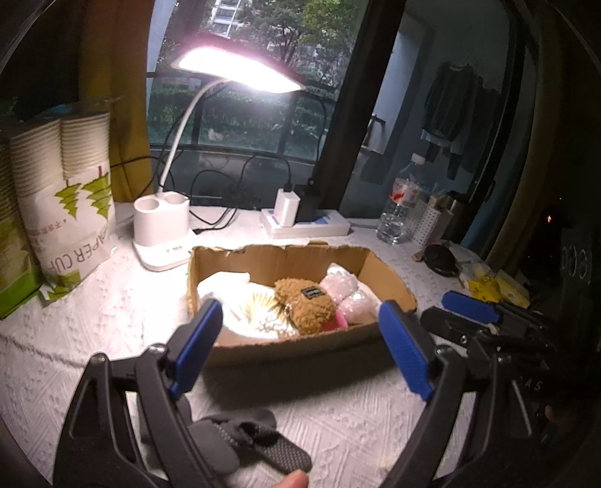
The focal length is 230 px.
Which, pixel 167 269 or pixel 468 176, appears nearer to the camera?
pixel 167 269

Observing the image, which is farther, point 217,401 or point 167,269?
point 167,269

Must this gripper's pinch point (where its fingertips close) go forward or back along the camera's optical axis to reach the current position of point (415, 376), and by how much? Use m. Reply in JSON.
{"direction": "back", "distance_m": 0.062}

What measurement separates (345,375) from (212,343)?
193 millimetres

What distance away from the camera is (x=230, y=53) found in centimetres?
11.8

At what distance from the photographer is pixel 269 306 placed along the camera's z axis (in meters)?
0.24

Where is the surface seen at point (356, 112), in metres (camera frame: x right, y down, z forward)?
(0.137, -0.309, 0.473)

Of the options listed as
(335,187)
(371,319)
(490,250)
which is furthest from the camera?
(490,250)

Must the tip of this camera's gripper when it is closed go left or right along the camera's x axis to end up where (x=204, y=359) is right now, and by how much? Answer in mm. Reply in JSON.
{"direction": "left", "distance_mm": 41}

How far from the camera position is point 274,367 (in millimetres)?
217

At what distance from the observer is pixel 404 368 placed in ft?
0.25

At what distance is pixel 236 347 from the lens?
160 millimetres

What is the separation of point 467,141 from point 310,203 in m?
1.48

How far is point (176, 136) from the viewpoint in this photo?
25.2 centimetres

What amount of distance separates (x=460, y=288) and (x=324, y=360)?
41.0 centimetres

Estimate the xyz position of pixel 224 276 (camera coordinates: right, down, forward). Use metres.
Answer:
(-0.081, 0.037, 0.240)

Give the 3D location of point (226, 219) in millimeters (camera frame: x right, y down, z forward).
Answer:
(-140, -44, 431)

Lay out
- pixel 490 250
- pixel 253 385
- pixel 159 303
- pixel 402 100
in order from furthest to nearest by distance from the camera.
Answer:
pixel 402 100
pixel 490 250
pixel 159 303
pixel 253 385

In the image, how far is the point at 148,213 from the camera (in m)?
0.26

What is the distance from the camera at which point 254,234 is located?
0.42 m

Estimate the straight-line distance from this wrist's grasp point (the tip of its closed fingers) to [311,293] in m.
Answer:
0.11

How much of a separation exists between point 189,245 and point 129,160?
20.9 cm

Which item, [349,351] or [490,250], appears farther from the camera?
[490,250]

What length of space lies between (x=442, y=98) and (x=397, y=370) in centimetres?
180.6

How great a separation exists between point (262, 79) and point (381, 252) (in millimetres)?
417

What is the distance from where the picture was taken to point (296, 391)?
19.9 cm

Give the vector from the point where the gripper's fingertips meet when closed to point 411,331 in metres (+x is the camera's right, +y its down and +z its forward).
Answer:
(0.047, 0.002, -0.047)
